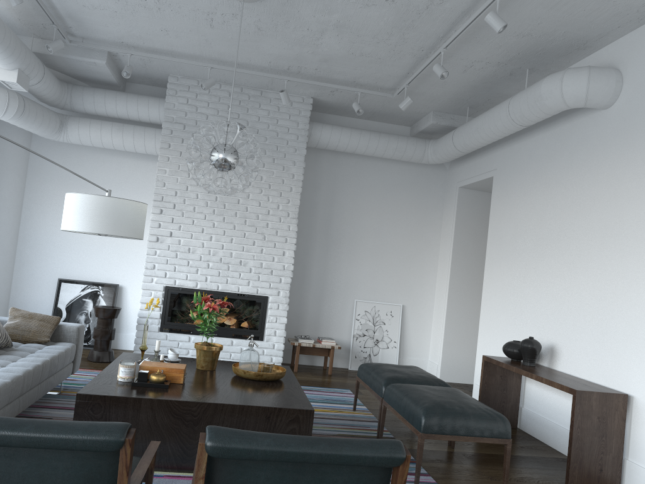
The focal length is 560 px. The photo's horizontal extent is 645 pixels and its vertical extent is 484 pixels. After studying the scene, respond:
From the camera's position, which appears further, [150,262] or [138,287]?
[138,287]

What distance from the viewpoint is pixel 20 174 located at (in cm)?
648

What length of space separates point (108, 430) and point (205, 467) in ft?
0.98

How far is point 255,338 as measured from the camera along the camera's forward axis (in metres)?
6.42

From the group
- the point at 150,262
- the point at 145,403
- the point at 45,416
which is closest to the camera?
the point at 145,403

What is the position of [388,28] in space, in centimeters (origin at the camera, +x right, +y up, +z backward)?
(54, 174, -455)

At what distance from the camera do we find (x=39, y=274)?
259 inches

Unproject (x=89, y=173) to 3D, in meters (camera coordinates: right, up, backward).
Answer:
(-2.80, 0.82, -6.70)

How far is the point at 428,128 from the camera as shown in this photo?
6897mm

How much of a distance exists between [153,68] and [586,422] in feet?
17.7

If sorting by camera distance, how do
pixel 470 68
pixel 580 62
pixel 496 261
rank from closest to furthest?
pixel 580 62
pixel 470 68
pixel 496 261

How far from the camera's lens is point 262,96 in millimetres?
6493

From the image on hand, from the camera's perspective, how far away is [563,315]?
15.0 ft

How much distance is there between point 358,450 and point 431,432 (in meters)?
1.76

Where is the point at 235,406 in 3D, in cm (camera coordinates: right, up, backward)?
(-49, -93, -314)

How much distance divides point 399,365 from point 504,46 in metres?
2.81

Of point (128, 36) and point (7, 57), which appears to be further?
point (128, 36)

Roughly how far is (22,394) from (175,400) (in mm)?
1070

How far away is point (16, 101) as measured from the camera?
5451mm

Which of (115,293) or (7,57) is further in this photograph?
(115,293)

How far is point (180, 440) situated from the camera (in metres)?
3.09

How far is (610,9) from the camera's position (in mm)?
3880

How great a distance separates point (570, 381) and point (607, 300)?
0.66 meters
